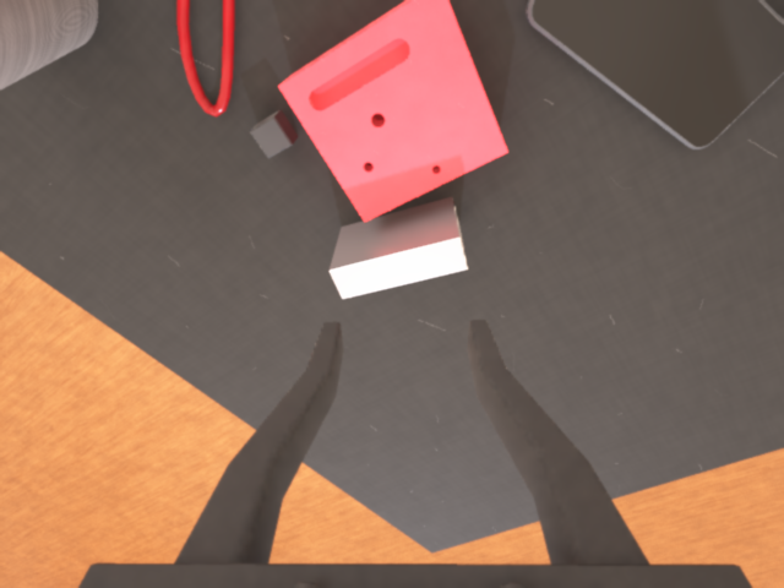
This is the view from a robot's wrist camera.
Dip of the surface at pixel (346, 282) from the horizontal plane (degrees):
0
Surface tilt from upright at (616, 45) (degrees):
90
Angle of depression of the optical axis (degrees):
54
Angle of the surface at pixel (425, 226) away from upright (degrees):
0
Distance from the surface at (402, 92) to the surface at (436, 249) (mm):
88
